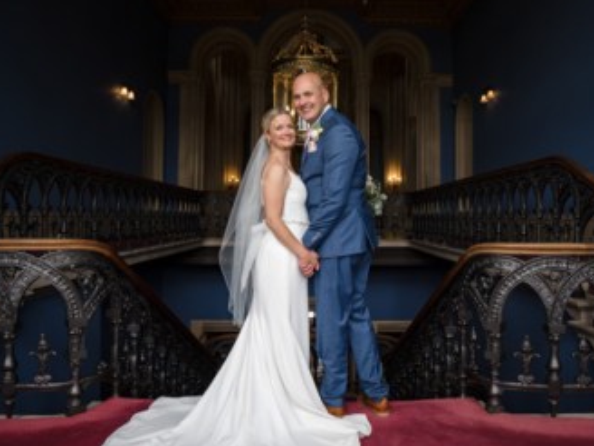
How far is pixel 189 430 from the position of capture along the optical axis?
2458mm

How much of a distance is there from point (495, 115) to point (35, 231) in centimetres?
872

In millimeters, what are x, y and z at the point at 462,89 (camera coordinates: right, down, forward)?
(4177, -3349, 12149)

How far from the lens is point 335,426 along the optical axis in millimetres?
2494

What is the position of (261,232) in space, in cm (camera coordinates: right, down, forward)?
(-19, 5, 280)

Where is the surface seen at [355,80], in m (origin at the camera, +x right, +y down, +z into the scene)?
(1.56, -3.71, 12.73)

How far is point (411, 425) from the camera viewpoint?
271 centimetres

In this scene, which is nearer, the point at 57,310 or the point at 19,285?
the point at 19,285

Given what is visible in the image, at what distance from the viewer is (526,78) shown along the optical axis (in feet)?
28.4

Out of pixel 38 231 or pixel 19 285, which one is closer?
pixel 19 285

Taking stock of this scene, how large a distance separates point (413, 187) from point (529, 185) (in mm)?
8819

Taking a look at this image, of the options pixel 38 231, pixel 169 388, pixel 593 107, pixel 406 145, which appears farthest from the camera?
pixel 406 145

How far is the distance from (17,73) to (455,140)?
9795mm

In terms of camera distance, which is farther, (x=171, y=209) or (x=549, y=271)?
(x=171, y=209)

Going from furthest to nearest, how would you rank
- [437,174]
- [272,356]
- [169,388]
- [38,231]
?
[437,174], [38,231], [169,388], [272,356]

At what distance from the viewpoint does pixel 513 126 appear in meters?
9.25

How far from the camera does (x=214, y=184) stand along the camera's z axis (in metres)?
17.3

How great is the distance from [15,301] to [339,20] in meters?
11.6

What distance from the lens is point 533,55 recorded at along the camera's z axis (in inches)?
328

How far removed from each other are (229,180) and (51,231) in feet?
40.7

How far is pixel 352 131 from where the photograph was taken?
8.99ft

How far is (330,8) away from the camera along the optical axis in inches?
499

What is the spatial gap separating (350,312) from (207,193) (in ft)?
27.8
